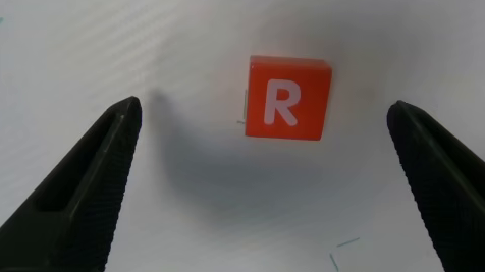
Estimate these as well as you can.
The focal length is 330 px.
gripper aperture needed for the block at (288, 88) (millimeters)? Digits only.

29

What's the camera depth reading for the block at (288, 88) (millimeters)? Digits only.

116

